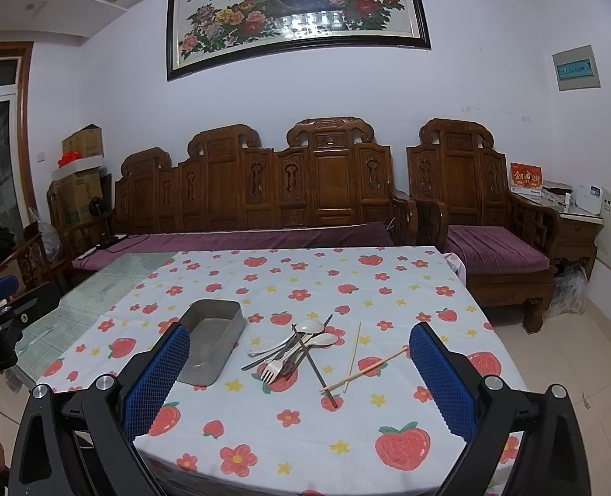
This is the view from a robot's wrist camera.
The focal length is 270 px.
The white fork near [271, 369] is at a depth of 42.9 cm.
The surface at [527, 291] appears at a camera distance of 92.6 cm.
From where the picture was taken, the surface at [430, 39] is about 118.6 cm away.
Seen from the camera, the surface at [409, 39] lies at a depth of 120.9 cm.
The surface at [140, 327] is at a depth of 57.0 cm.
